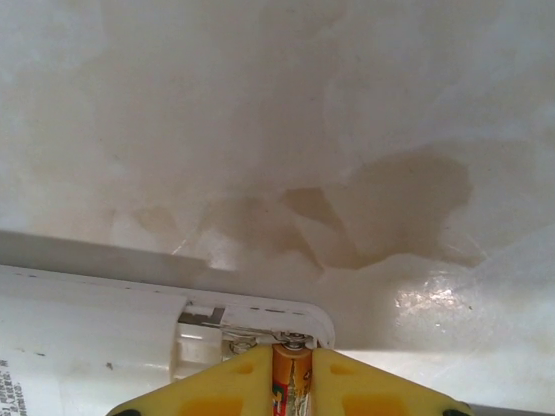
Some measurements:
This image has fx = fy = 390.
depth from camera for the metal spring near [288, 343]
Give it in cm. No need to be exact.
~9 cm
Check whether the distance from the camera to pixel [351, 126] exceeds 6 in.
No
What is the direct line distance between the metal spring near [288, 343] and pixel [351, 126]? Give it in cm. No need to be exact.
~5 cm
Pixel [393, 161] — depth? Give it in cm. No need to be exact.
~8 cm
